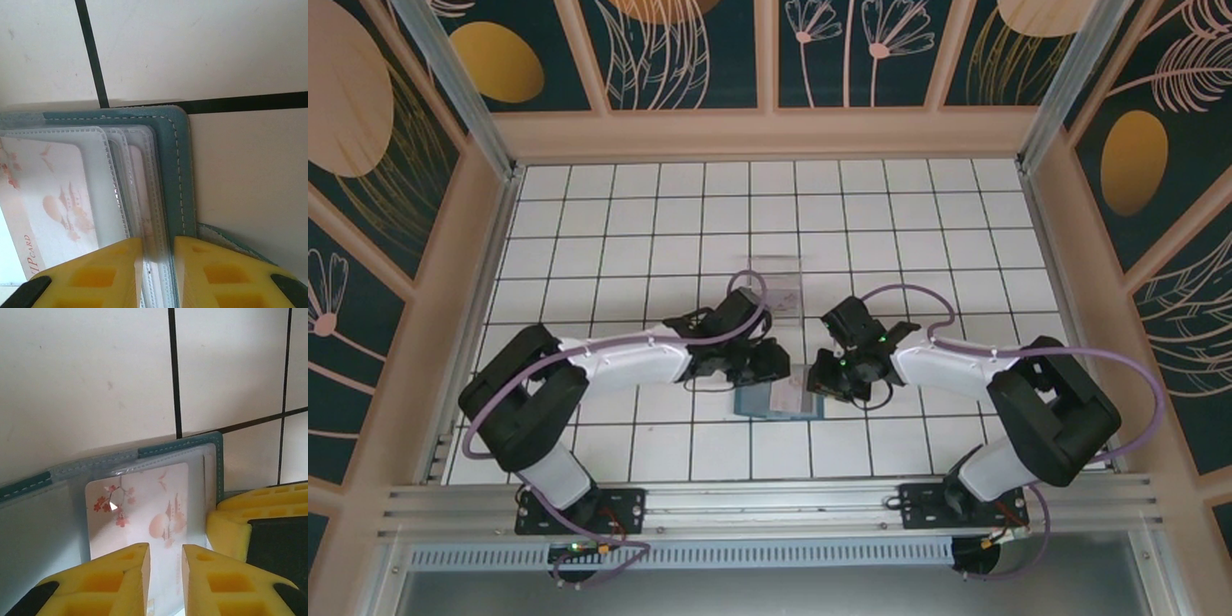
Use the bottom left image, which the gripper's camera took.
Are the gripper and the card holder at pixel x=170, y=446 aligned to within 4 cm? yes
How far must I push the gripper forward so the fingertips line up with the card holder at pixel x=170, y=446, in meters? about 0.053 m
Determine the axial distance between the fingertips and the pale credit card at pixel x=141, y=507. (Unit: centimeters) about 2.8 cm
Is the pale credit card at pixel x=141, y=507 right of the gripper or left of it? left
